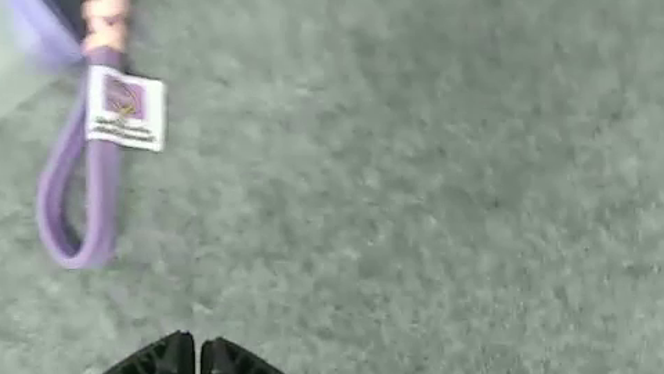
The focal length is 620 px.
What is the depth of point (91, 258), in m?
0.25
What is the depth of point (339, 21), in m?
0.24
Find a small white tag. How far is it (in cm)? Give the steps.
Location: (126, 105)
Edge pixels: (87, 106), (164, 110)
Size in pixels = √((164 - 87)² + (110 - 106)²) = 77 px
True size ≈ 3.1 cm
Depth = focal length × true size / size in pixels = 620 × 3.1 / 77 = 25.0 cm
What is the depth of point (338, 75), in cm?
24.3
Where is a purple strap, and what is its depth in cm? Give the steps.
Location: (89, 252)
Edge pixels: (73, 268), (84, 74)
Size in pixels = √((84 - 73)² + (268 - 74)²) = 194 px
True size ≈ 7.7 cm
Depth = focal length × true size / size in pixels = 620 × 7.7 / 194 = 24.6 cm
